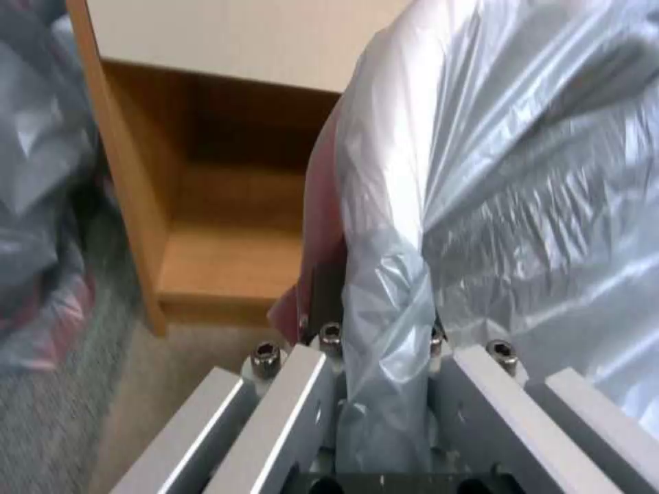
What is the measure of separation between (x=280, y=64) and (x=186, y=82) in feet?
1.01

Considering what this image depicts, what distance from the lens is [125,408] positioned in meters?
0.39

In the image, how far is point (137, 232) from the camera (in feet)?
1.11

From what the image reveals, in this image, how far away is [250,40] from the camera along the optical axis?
9.25 inches

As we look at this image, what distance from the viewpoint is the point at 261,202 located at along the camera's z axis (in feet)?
1.65

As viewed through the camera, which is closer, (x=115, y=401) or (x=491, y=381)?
(x=491, y=381)

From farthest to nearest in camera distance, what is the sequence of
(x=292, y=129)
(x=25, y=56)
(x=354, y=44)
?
1. (x=292, y=129)
2. (x=25, y=56)
3. (x=354, y=44)

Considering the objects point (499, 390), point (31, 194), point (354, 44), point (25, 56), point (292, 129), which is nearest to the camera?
point (499, 390)

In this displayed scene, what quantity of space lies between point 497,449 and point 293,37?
226 millimetres

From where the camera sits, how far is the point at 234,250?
44.7cm

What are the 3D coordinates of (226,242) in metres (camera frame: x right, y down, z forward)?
(-0.139, -0.005, 0.452)

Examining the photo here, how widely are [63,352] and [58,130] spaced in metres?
0.20

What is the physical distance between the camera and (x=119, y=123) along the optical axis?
0.902 feet

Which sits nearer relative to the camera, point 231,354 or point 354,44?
point 354,44

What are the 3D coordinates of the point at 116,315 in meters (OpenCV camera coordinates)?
(-0.285, 0.068, 0.447)

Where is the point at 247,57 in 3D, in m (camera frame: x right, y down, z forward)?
(-0.059, -0.102, 0.242)

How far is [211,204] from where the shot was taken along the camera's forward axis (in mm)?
484

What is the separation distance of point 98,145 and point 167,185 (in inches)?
3.50

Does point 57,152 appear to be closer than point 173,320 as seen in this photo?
Yes

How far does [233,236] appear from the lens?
1.503 ft

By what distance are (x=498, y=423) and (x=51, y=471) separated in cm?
44.7

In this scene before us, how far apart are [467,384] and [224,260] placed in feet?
1.28

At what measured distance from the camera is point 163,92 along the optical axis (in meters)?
0.38
